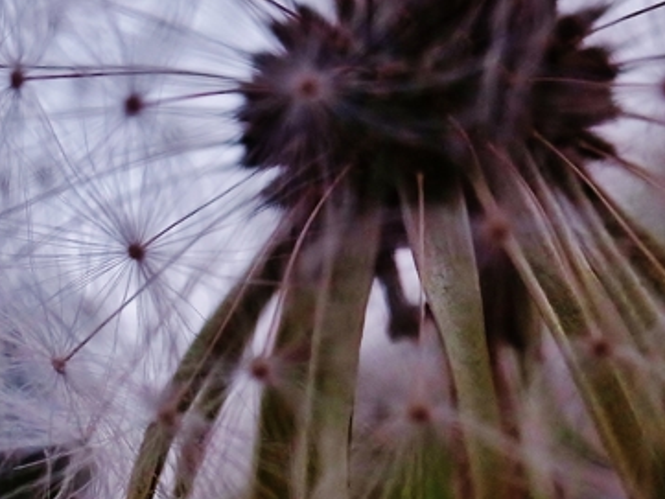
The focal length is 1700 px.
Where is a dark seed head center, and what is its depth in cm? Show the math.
Location: (424, 83)
Endpoints: (238, 115), (608, 58)
Size in pixels = √((608 − 238)² + (115 − 58)²) = 374 px
Real size ≈ 1.3 cm
Depth = focal length × real size / size in pixels = 1700 × 1.3 / 374 = 5.9 cm
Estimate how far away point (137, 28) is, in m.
0.07
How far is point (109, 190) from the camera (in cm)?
6.4
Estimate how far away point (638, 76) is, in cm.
6.6
